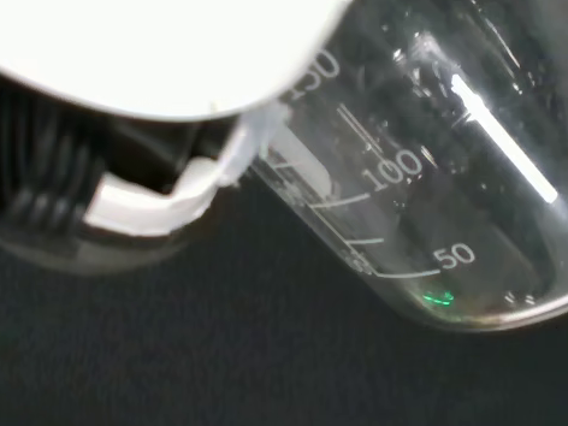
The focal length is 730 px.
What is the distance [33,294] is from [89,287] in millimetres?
20

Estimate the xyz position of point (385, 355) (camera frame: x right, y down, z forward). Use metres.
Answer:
(0.046, 0.065, 0.337)

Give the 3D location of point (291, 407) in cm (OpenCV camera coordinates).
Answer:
(0.3, 8.5, 32.0)

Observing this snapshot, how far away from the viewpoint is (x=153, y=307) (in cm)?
28.3

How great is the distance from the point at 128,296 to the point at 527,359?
0.20 m

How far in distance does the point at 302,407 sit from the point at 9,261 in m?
0.14

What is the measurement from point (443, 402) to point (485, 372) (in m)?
0.03

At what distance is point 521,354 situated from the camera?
0.37 metres

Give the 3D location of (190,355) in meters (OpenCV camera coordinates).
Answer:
(-0.038, 0.058, 0.295)

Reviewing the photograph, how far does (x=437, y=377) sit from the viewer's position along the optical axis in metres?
0.35

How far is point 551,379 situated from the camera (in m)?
0.38

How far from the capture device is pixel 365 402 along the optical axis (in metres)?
0.34

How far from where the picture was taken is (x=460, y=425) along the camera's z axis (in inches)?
14.29

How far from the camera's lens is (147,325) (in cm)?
28.4

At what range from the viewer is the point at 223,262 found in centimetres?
29.1

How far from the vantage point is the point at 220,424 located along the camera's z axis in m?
0.31

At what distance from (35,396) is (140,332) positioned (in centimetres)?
4.5

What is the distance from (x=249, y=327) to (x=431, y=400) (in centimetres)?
10.6
